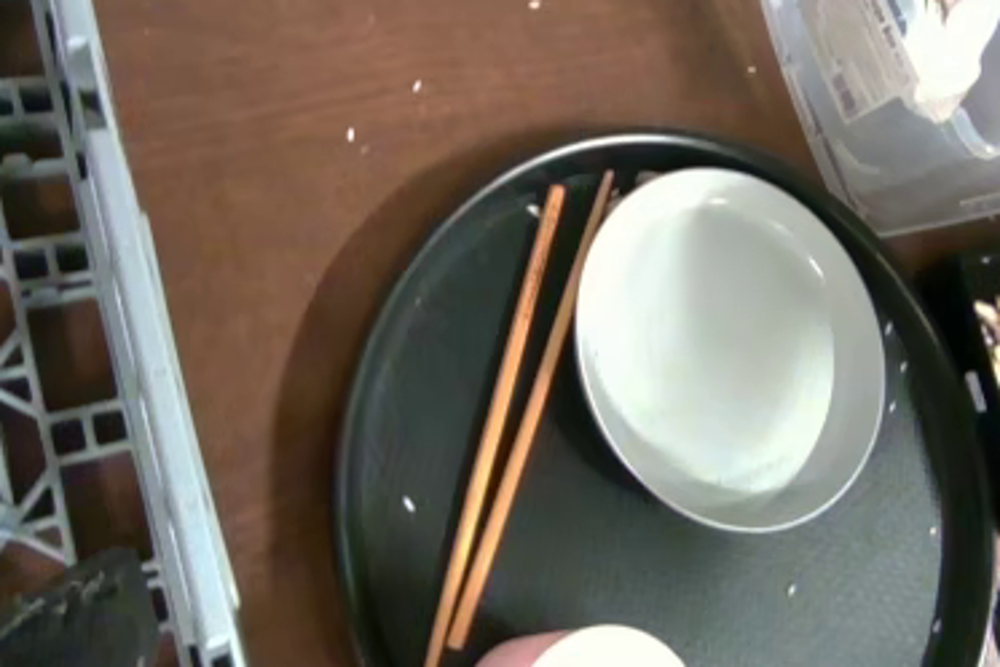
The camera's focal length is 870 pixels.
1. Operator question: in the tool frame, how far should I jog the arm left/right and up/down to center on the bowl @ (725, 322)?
right: 7.6 centimetres, down: 15.1 centimetres
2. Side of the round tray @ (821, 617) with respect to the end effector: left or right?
right
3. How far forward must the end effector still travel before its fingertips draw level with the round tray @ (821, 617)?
25.1 centimetres
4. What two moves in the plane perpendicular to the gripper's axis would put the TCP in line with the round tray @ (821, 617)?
right: 12.2 centimetres, down: 27.5 centimetres
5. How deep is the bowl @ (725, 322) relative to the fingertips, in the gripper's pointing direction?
33.7 centimetres
